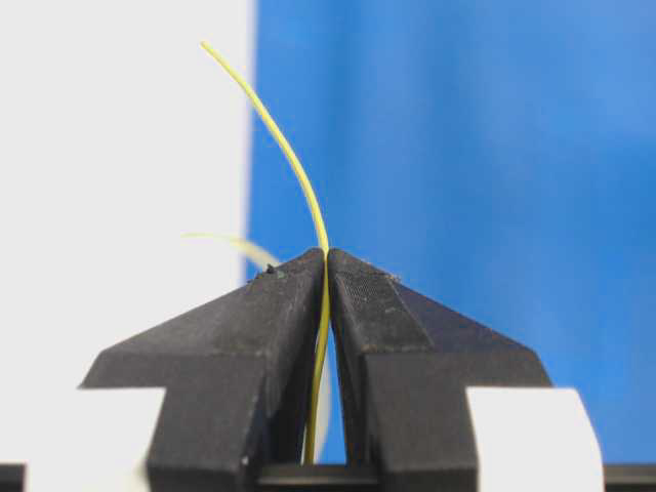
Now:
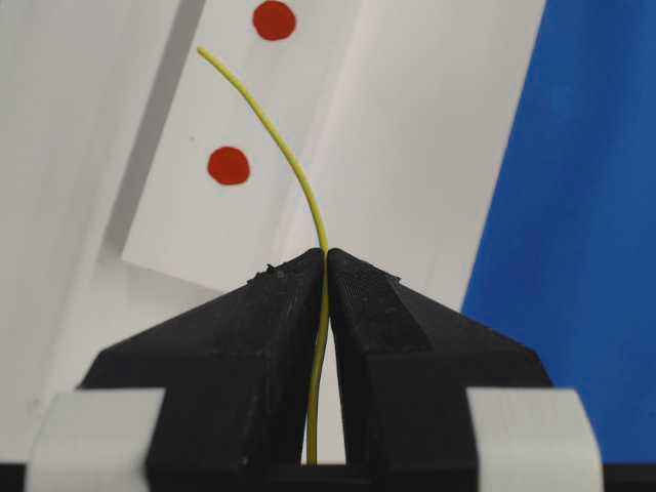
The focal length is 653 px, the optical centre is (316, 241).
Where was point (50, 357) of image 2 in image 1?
out of view
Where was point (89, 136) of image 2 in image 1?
out of view
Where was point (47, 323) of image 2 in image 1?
out of view
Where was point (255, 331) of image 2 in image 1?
on the gripper
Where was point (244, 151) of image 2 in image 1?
out of view
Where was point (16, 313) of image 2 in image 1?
out of view
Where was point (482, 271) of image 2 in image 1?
[262, 215]
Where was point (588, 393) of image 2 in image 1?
hidden
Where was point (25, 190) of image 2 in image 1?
out of view
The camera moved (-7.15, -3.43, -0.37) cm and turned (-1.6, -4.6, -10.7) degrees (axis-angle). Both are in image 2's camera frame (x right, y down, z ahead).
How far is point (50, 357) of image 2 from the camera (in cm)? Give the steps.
Match in image 1: out of view, so can't triangulate
Estimated depth ≈ 26.1 cm
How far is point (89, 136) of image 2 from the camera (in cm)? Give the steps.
Match in image 1: out of view, so can't triangulate
Estimated depth ≈ 26.6 cm
